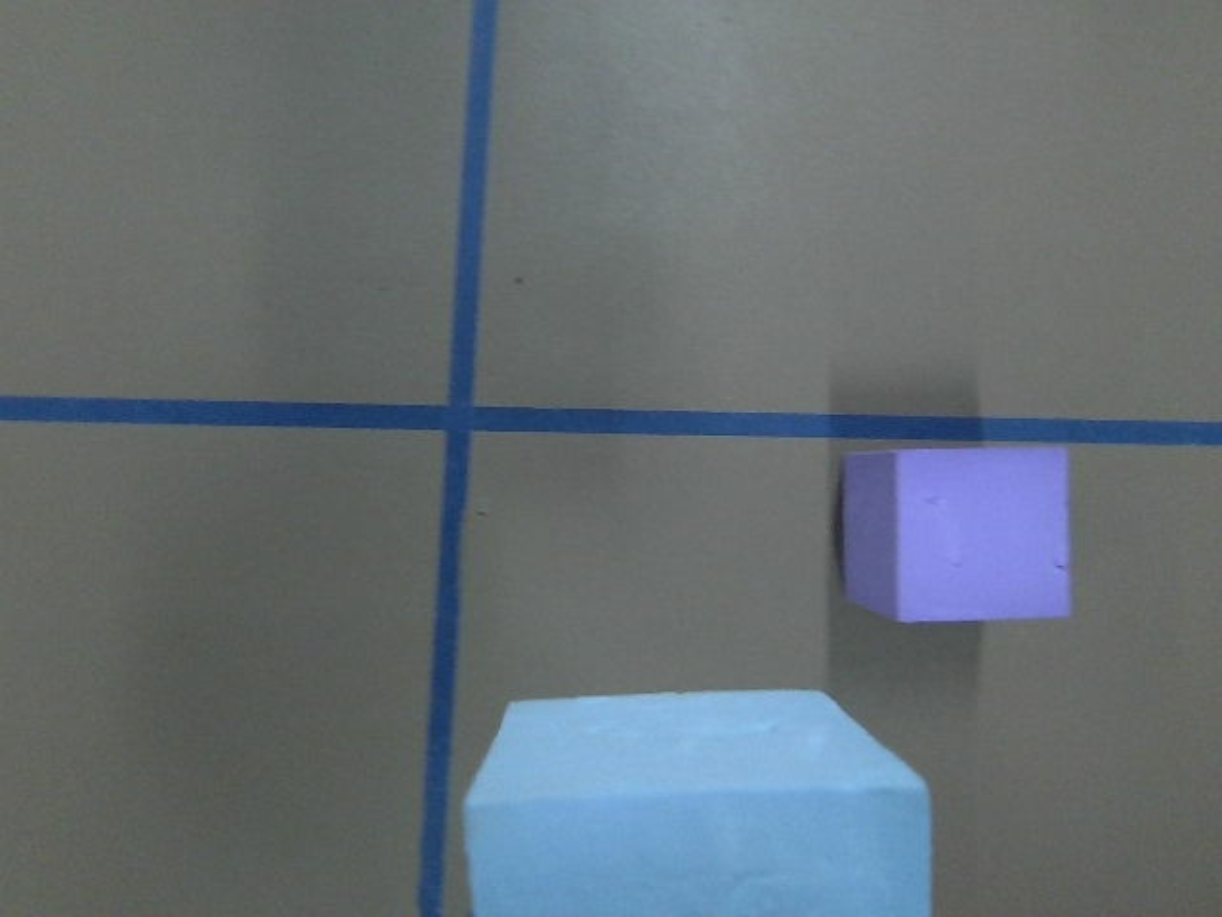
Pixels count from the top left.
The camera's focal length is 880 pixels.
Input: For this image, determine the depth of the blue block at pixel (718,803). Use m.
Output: 0.126
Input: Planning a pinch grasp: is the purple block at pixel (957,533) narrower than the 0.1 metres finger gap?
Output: Yes.
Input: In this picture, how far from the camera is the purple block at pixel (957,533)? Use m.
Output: 0.304
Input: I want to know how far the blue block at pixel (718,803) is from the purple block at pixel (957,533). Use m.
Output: 0.207
